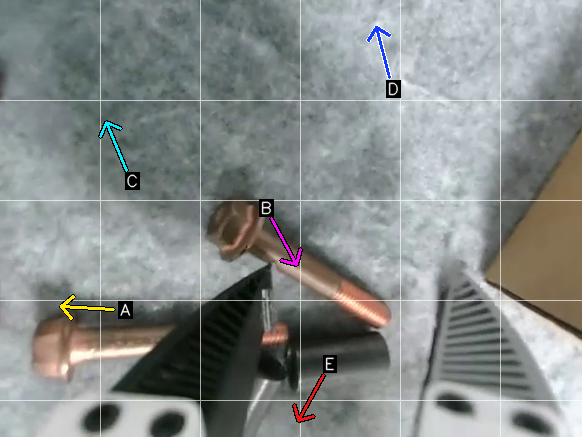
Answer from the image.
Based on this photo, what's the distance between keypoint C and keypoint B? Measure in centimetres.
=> Keypoint C and keypoint B sit about 6.7 centimeters from each other.
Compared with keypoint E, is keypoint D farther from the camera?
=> No
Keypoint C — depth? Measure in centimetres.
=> Along the camera's viewing axis, keypoint C is 11.1 centimeters out.
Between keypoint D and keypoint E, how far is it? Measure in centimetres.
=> Taking depth into account, keypoint E and keypoint D are 13.8 centimeters apart.
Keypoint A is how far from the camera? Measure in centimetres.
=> By my estimate, keypoint A is 11.8 centimeters from the camera.
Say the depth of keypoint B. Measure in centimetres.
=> The range from the camera to keypoint B is 12.7 centimeters.
